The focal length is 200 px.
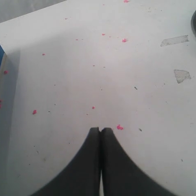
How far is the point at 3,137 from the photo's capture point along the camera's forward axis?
1.028 ft

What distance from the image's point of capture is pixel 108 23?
0.481m

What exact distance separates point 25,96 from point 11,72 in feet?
0.326

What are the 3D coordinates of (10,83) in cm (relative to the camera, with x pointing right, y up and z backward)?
(-17.6, 2.9, -40.5)

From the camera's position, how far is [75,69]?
386 millimetres

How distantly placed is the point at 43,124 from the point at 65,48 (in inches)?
8.03

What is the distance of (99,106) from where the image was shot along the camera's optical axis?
1.018ft

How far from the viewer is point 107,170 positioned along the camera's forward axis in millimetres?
76

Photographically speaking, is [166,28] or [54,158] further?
[166,28]

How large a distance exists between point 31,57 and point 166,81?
30.1cm

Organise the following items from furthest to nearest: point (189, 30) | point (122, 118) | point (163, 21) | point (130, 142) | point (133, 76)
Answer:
point (163, 21)
point (189, 30)
point (133, 76)
point (122, 118)
point (130, 142)

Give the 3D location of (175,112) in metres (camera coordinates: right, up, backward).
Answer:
(0.105, -0.019, -0.273)

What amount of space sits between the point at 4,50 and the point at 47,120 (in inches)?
11.60

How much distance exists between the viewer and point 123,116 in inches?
11.34

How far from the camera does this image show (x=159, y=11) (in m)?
0.466

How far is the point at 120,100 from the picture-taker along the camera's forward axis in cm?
30.8

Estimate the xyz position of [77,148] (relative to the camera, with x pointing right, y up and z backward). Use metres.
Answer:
(-0.027, -0.066, -0.271)

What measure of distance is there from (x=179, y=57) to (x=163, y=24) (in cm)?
11.8

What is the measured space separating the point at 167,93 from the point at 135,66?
0.085m

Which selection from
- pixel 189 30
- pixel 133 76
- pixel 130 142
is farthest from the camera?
pixel 189 30

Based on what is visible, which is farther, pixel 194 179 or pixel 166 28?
pixel 166 28

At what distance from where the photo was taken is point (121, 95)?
12.39 inches

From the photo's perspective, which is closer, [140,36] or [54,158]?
[54,158]
